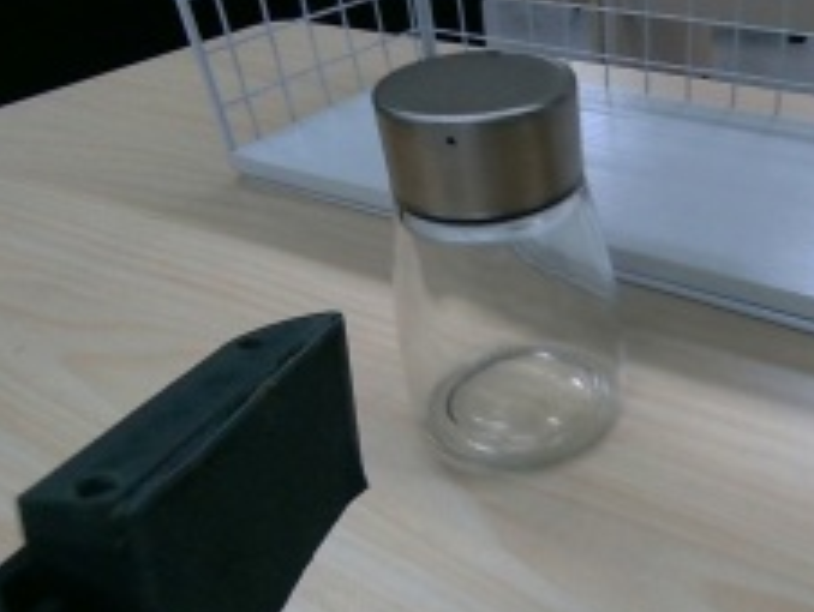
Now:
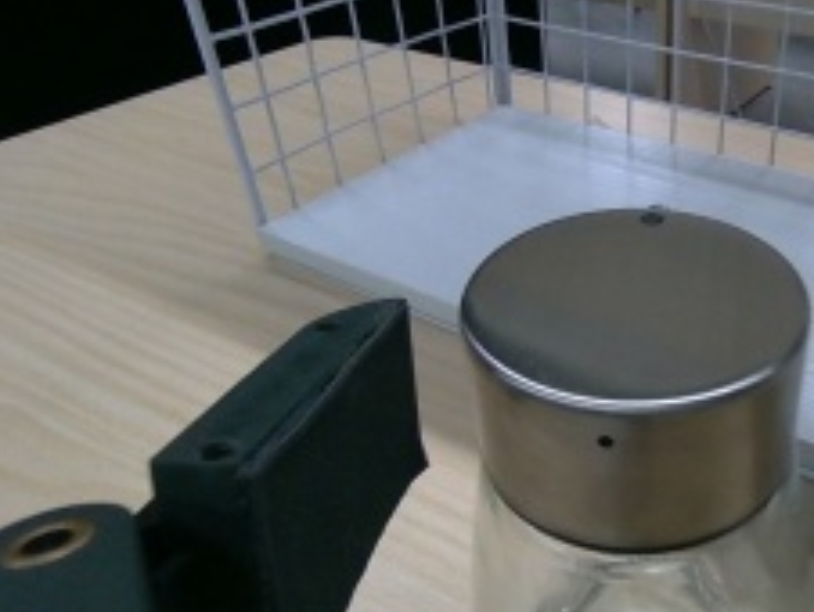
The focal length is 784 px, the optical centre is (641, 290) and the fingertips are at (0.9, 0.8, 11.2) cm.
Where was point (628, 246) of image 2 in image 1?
[476, 63]
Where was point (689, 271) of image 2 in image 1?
[509, 71]
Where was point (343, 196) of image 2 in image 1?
[298, 129]
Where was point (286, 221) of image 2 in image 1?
[252, 147]
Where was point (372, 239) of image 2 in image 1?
[326, 157]
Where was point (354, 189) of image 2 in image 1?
[307, 123]
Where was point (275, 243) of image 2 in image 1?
[244, 163]
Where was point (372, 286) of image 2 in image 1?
[327, 188]
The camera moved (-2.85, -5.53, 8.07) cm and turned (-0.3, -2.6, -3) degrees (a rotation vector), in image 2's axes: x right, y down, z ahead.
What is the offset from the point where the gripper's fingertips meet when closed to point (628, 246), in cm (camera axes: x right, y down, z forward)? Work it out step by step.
Same point in image 1: (476, 63)
Lens distortion: small
Corrected for the turn = (476, 63) rotated by (0.3, 2.6, 3) degrees = (525, 53)
Parallax in y = 53 − 246 = -193 px
Pixels from centre = 53 − 290 = -237 px
Depth = (focal length × move down − pixels from centre × move ahead) ÷ parallax = (784 × (-5.53) − (-237) × 8.07) ÷ (-193) = (-4335.52 − (-1912.59)) ÷ (-193) = -2422.93 ÷ (-193) = 12.6 cm
Right of the camera = (x − centre x) × depth ÷ focal length = (628 − 641) × 12.6 ÷ 784 = -0.2 cm
Down from the camera = (y − centre y) × depth ÷ focal length = (246 − 290) × 12.6 ÷ 784 = -0.7 cm
From the fingertips = (right, down, depth) − fingertips = (-0.2, -0.7, 12.6) − (0.9, 0.8, 11.2) = (-1.1, -1.5, 1.4) cm
Between the fingers? no
